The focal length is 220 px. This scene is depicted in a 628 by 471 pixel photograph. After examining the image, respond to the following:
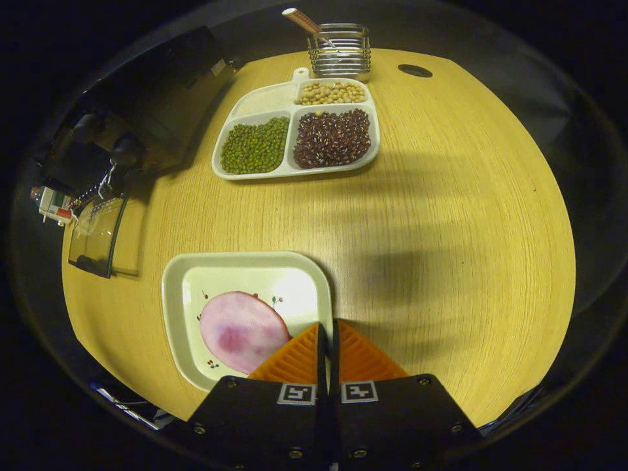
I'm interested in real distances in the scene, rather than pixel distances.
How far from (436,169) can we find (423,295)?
0.398 feet

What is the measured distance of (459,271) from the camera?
0.131 meters

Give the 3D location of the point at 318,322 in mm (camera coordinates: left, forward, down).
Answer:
(-3, 137, 70)

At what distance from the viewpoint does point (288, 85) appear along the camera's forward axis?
190 millimetres

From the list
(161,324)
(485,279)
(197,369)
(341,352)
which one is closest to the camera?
(341,352)

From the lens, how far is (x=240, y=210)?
0.177 metres

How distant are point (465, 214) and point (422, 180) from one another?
0.163 feet

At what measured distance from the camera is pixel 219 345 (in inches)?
5.58

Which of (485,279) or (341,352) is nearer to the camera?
(341,352)

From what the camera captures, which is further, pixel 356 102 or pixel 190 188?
pixel 190 188

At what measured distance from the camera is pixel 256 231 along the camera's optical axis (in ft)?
0.554

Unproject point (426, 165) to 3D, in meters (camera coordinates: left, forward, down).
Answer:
(-0.097, 0.155, -0.070)

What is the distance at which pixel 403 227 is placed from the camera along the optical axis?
5.82 inches

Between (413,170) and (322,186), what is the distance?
0.080m

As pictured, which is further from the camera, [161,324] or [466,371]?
[161,324]

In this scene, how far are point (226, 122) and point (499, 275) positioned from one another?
320 mm

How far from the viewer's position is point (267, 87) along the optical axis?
0.193m

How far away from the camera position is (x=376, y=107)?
180 mm

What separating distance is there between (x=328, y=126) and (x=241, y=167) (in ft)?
0.291

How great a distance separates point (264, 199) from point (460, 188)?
6.77 inches

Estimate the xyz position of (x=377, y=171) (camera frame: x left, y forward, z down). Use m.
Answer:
(-0.053, 0.162, -0.061)

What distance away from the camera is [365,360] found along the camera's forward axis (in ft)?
0.289

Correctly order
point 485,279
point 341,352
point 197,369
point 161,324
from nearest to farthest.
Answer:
point 341,352 → point 485,279 → point 197,369 → point 161,324
